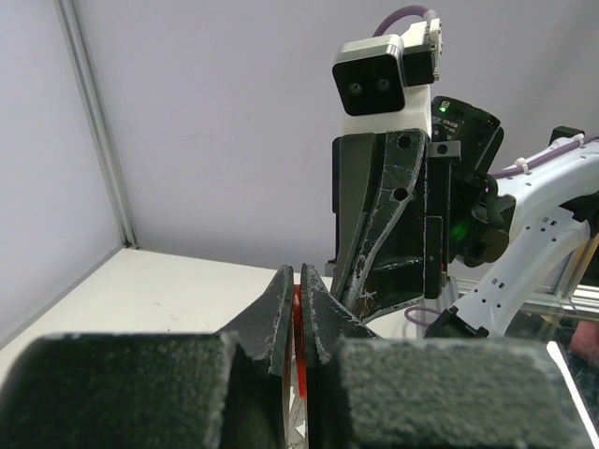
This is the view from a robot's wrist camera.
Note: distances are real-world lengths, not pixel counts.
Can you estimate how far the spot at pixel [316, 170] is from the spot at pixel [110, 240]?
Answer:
0.562 metres
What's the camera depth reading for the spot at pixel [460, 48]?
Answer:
0.582 metres
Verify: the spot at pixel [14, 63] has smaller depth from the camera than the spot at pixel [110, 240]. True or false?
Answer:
true
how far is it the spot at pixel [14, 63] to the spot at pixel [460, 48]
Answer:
0.755 metres
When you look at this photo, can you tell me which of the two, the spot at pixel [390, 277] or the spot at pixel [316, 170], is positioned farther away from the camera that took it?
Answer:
the spot at pixel [316, 170]
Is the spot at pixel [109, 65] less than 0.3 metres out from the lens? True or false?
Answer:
false
